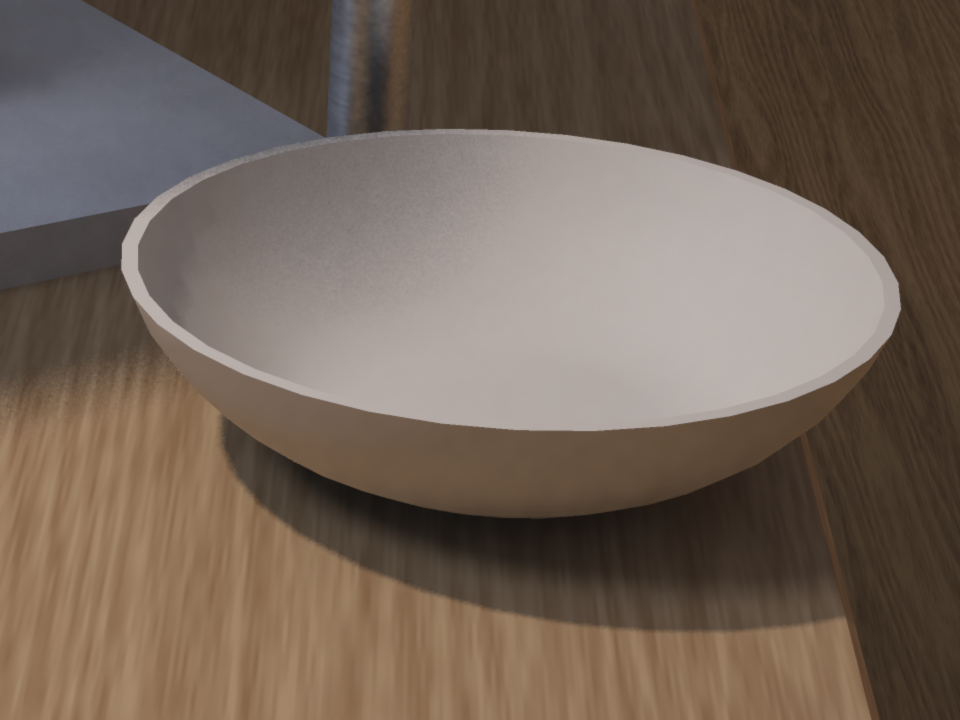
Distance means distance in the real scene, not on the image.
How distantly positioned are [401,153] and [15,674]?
0.582 feet

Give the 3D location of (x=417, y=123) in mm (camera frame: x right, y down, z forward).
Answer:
(-15, -58, 765)

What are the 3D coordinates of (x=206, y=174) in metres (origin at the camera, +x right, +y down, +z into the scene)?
(-0.054, -0.037, 0.625)

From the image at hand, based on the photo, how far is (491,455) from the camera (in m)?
0.530

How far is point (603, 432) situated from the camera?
527 mm

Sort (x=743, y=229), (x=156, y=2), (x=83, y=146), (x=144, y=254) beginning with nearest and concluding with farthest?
(x=144, y=254) → (x=743, y=229) → (x=83, y=146) → (x=156, y=2)

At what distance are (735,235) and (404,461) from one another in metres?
0.128

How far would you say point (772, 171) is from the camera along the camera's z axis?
2.474 m

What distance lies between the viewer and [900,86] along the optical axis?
2682 millimetres

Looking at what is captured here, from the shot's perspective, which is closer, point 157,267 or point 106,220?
point 157,267

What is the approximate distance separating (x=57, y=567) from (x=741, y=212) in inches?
6.66

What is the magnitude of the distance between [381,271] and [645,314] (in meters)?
0.055

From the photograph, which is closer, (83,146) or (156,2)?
(83,146)

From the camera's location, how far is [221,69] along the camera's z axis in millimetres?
793

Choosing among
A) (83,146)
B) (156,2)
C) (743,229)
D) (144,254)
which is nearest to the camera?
(144,254)

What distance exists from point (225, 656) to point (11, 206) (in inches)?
6.88

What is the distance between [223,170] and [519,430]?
12.8 cm

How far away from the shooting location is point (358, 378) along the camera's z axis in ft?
2.025

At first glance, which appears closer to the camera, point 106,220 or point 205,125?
point 106,220

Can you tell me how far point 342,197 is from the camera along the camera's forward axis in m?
0.645

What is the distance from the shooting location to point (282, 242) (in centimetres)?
63.5

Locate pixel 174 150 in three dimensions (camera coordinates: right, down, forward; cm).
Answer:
(-6.8, -4.7, 70.2)

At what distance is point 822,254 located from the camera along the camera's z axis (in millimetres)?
619
